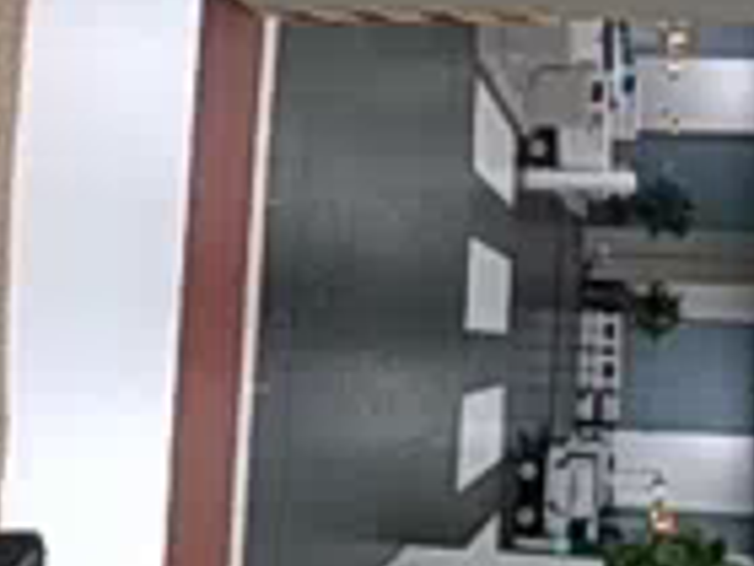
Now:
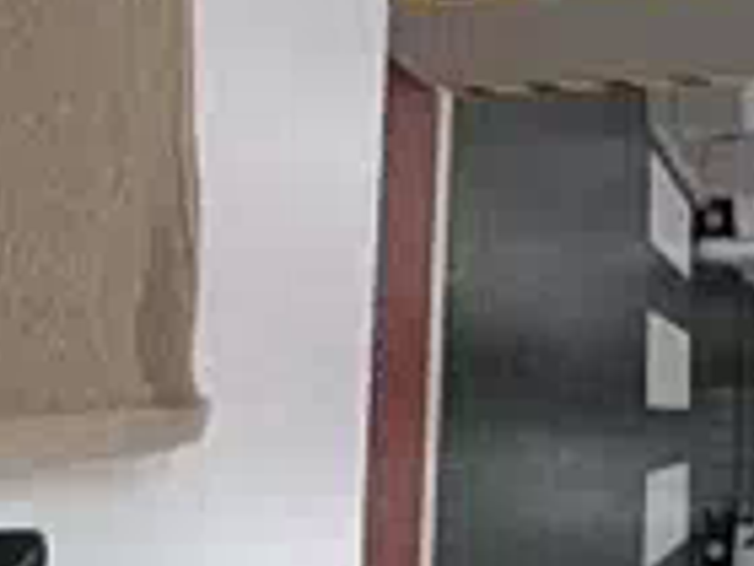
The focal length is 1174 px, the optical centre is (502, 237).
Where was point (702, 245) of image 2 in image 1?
[526, 173]
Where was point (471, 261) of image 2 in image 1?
[292, 185]
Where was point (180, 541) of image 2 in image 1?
out of view
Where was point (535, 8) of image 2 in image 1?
out of view
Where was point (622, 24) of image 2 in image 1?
out of view
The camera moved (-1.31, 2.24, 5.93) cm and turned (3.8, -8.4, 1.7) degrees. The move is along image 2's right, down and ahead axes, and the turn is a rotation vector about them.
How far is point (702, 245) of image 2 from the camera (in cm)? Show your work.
In image 1: (526, 173)
Lens distortion: small
With the camera's turn undone = (526, 173) rotated by (-3.8, 8.4, -1.7) degrees = (699, 247)
Disparity in x = 699 − 702 = -3 px, too small to triangulate
Depth by eye ≈ 884.6 cm
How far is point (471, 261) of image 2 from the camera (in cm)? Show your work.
In image 1: (292, 185)
Lens distortion: small
With the camera's turn undone = (292, 185) rotated by (-3.8, 8.4, -1.7) degrees = (466, 267)
Disparity in y = 267 − 261 = 6 px, too small to triangulate
Depth by eye ≈ 357.4 cm
